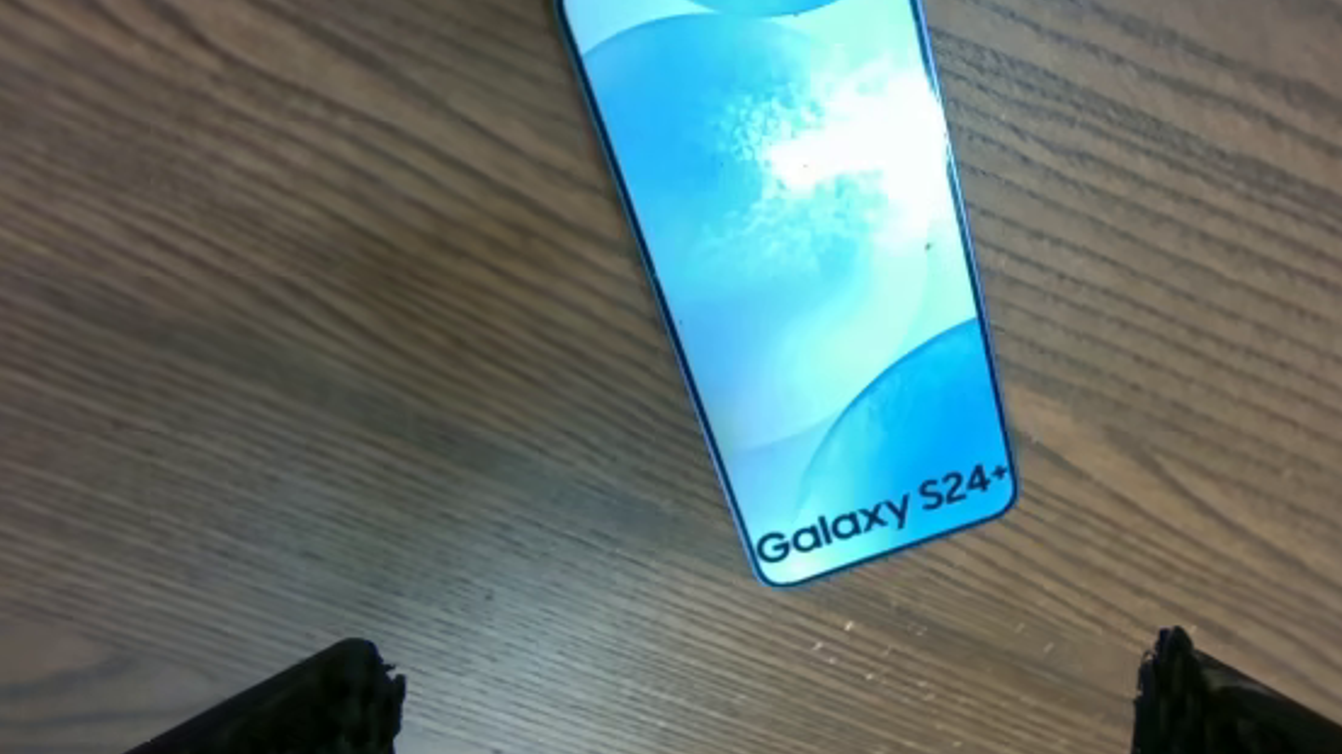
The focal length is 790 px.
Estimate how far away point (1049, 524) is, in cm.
22.9
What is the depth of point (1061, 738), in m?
0.256
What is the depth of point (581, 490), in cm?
20.5
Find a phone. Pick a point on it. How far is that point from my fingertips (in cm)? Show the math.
Where the fingertips would meet: pixel (765, 683), depth ≈ 9.5 cm
Phone: pixel (753, 64), depth ≈ 17.1 cm
Forward = object depth − fingertip depth = 17.1 − 9.5 = 7.6 cm
Right of the fingertips ≈ -0.3 cm
Down from the fingertips ≈ -10.8 cm
Total distance = √(forward² + right² + down²) = √(7.6² + (-0.3)² + (-10.8)²) = 13.2 cm
